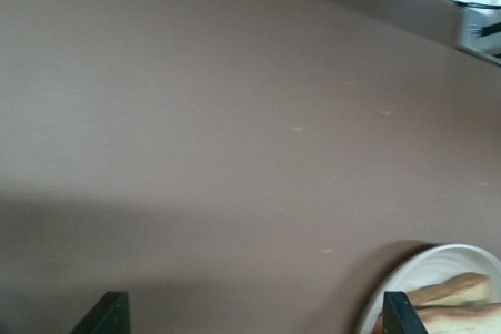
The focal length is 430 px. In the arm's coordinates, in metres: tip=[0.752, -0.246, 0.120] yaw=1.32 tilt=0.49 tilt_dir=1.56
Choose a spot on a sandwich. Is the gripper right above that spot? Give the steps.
Sandwich: at (470, 314)
Spot straight below the gripper: (178, 240)
Error right in the picture ≈ 0.244 m
Error up in the picture ≈ -0.088 m
Picture right, in the arm's axes = (cos(yaw), sin(yaw)) = (cos(1.32), sin(1.32)) = (0.248, 0.969)
Picture up, in the arm's axes = (-sin(yaw), cos(yaw)) = (-0.969, 0.248)
Move = error right × picture right + error up × picture up = 0.244 × (0.248, 0.969) + (-0.088) × (-0.969, 0.248) = (0.146, 0.215) m
Target = tip + move = (0.752, -0.246) + (0.146, 0.215) = (0.898, -0.031) m
Distance to move = √(0.146² + 0.215²) = 0.260 m
Lined up (within 0.02 m)? 0.260 ≥ 0.02, so no
